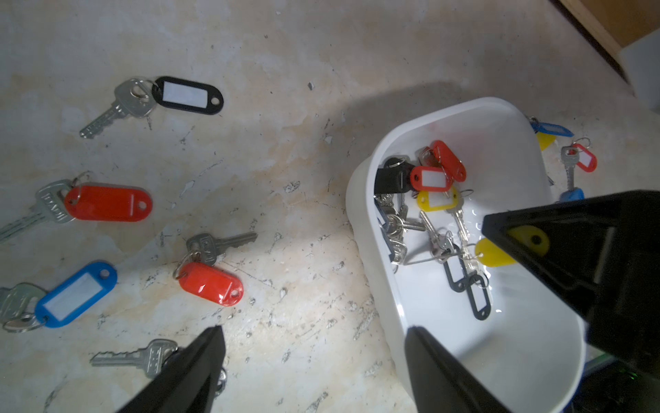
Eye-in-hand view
If a line-scan sensor read this frame column by column starting from the left edge, which would it capture first, the blue tag near (65, 303) or the black tag near (193, 96)?
the blue tag

Which way could the blue tag near (65, 303) slide in the image and risk hitting the black tag near (193, 96), right or left?
right

If each half of the frame held a separate inventory, which half's inventory, right or left, would contain the silver key near (134, 102)?
left

To approach the silver key near (134, 102) from its side facing toward the gripper, should you come in from the left or right, in the camera's view?
right

